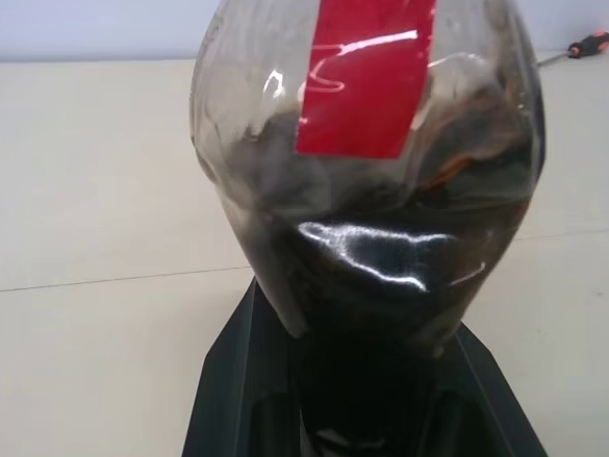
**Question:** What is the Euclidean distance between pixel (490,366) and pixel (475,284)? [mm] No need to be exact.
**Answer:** I'd say 17mm.

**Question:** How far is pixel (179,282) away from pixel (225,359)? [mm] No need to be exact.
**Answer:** approx 118mm

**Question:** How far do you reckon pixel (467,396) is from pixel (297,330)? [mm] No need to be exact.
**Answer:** approx 28mm

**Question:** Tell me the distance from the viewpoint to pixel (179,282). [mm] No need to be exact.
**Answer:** 174mm.

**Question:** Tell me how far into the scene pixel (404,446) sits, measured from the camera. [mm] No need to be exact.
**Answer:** Close to 66mm.

